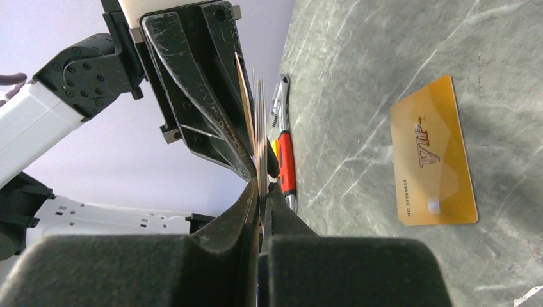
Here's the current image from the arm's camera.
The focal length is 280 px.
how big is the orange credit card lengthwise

about 0.09 m

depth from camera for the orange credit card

about 0.16 m

